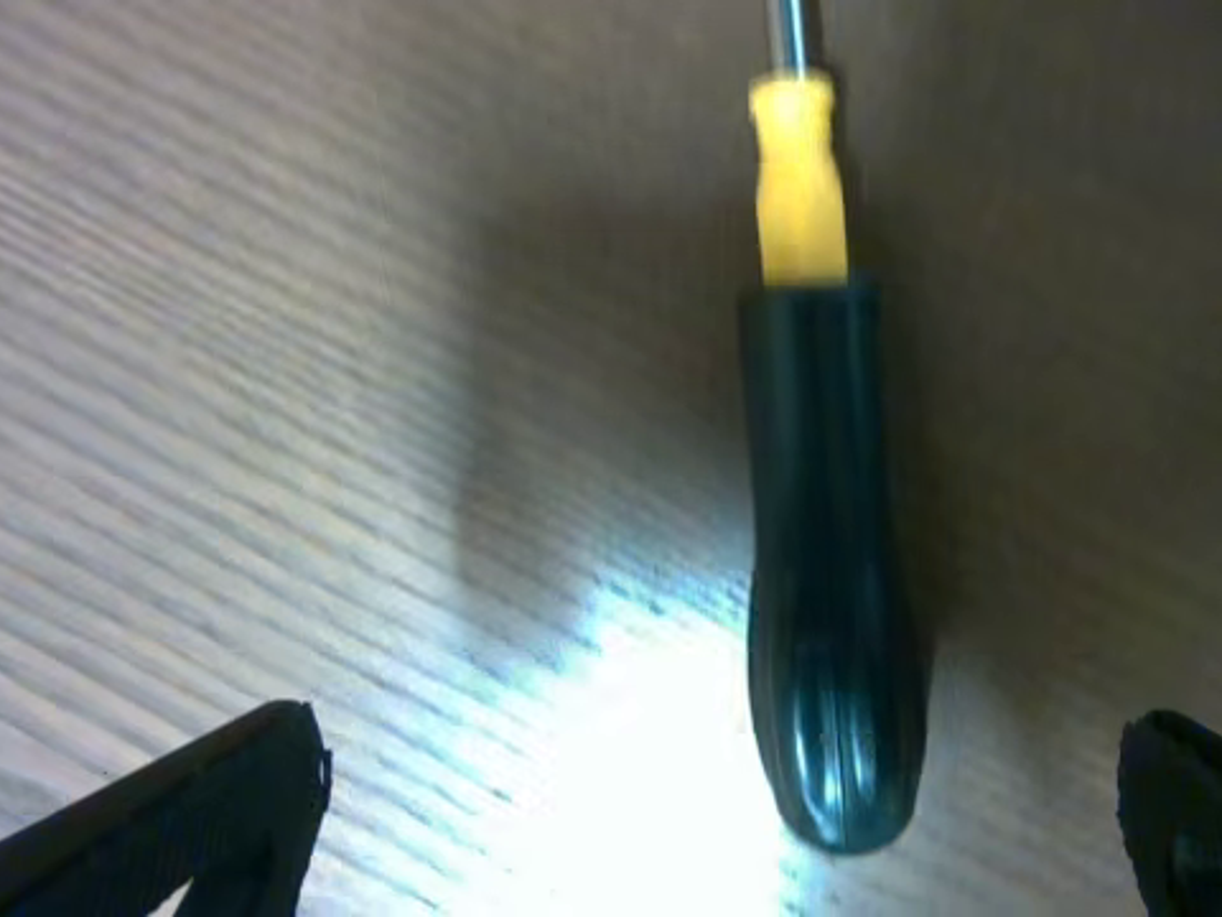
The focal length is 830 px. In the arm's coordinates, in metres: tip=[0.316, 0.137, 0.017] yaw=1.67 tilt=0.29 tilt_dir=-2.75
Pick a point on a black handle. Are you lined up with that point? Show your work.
Black handle: at (833, 612)
Spot straight below the gripper: (734, 653)
Error right in the image ≈ 0.014 m
Error up in the image ≈ 0.014 m
Image right, in the arm's axes = (cos(yaw), sin(yaw)) = (cos(1.67), sin(1.67)) = (-0.099, 0.995)
Image up, in the arm's axes = (-sin(yaw), cos(yaw)) = (-0.995, -0.099)
Move = error right × image right + error up × image up = 0.014 × (-0.099, 0.995) + 0.014 × (-0.995, -0.099) = (-0.015, 0.013) m
Goal = tip + move = (0.316, 0.137) + (-0.015, 0.013) = (0.301, 0.150) m
Length of the move = √((-0.015)² + 0.013²) = 0.01985 m
Lined up (within 0.02 m)? 0.01985 < 0.02, so yes
